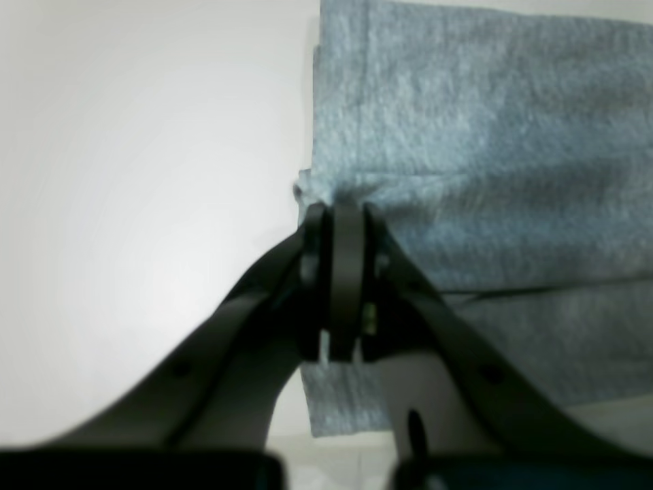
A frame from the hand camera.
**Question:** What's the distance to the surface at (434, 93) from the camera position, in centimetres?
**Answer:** Around 15.8 cm

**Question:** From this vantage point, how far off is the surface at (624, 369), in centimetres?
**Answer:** Around 15.0 cm

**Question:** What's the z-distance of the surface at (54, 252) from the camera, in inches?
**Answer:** Around 7.0 in

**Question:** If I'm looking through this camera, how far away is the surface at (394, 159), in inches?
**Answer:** Around 6.1 in

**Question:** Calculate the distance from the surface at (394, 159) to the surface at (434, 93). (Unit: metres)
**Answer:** Around 0.034 m

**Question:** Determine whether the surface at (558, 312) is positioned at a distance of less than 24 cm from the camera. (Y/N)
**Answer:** Y

